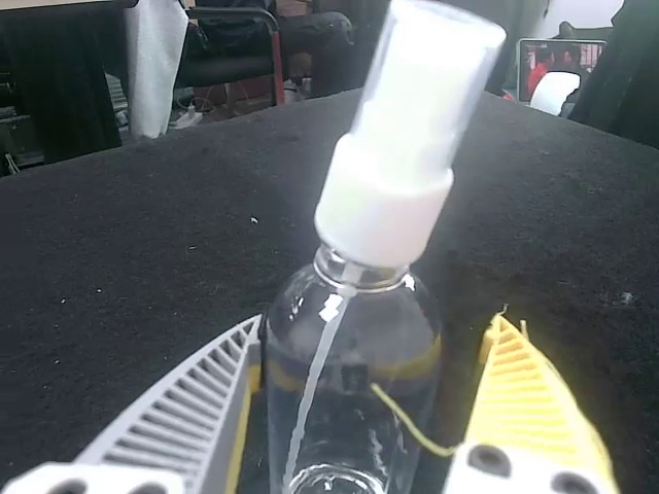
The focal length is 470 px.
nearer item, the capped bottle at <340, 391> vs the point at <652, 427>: The capped bottle at <340, 391>.
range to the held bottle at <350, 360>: 10.0 cm.
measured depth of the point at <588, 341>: 22.4 cm.
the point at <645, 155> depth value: 39.3 cm.
